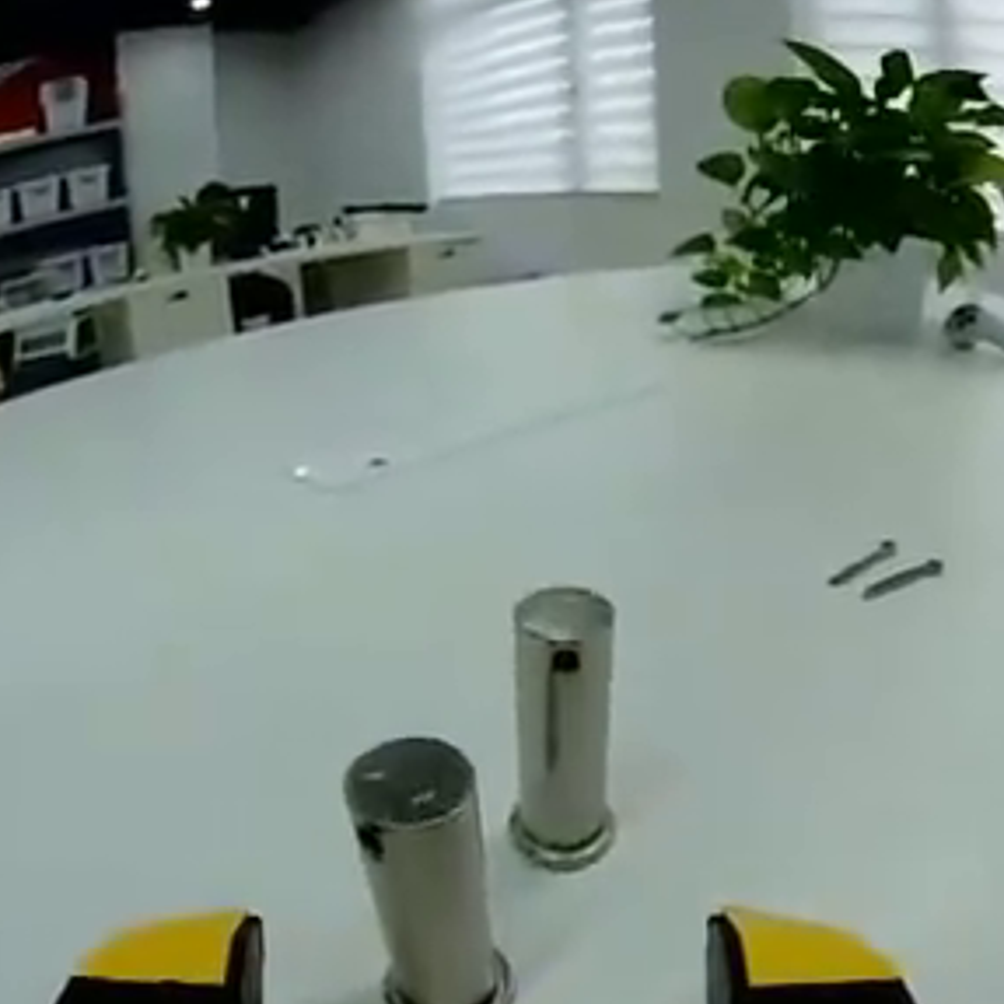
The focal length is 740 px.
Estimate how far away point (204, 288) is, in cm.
246.5
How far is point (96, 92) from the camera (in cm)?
352.1
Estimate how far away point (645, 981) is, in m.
0.137
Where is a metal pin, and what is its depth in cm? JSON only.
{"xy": [557, 827], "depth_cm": 16.3}
